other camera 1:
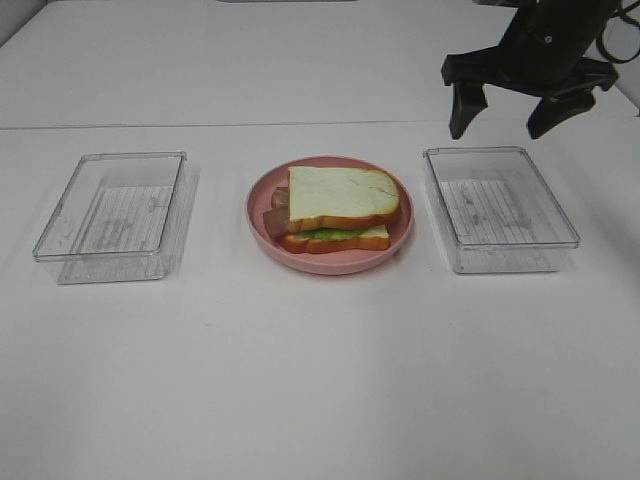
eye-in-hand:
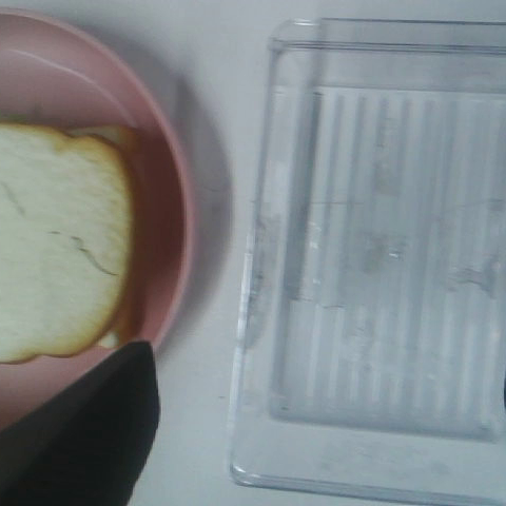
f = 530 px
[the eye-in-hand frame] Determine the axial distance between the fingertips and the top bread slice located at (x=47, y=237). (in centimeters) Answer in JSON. {"answer_cm": 11.1}
